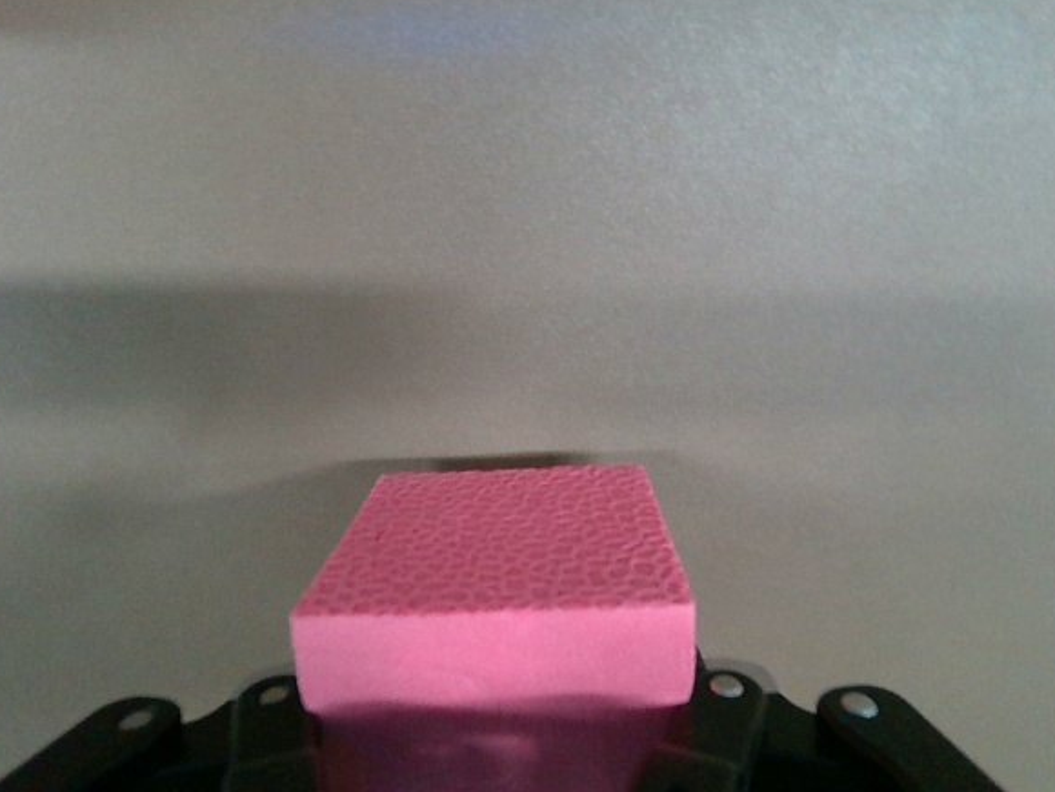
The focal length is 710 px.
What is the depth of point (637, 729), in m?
0.11
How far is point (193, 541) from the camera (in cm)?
18.1
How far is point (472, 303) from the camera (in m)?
0.17
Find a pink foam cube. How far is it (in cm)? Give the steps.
Location: (482, 590)
Edge pixels: (305, 596), (687, 583)
Size in the image = √((687 − 305)² + (596 − 583)²) = 382 px
Actual size ≈ 5.8 cm
Depth = focal length × actual size / size in the image = 710 × 5.8 / 382 = 10.8 cm
